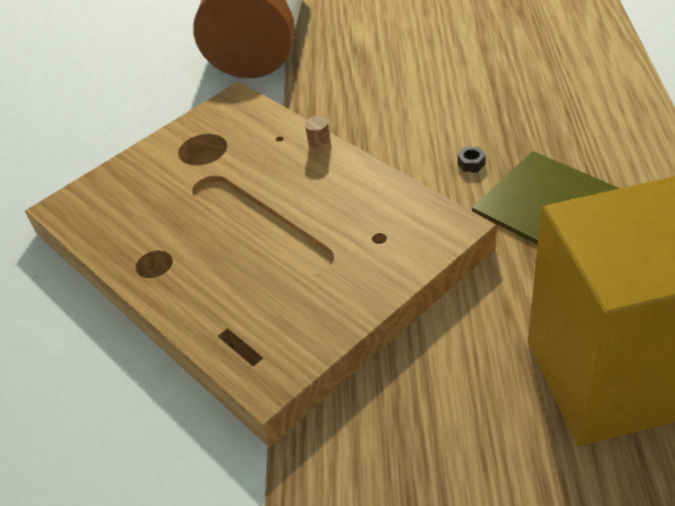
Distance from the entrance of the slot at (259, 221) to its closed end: 0.4 cm
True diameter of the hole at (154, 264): 1.8 cm
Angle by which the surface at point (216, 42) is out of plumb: 0 degrees
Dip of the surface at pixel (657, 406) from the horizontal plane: 90 degrees
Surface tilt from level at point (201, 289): 0 degrees
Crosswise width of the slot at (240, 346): 0.6 cm
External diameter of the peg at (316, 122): 1.2 cm
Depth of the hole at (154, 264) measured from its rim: 1.0 cm
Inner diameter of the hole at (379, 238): 0.7 cm
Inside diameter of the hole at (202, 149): 2.7 cm
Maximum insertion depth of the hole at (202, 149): 1.3 cm
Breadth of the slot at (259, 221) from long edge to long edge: 1.9 cm
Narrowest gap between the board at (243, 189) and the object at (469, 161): 3.3 cm
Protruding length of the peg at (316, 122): 1.6 cm
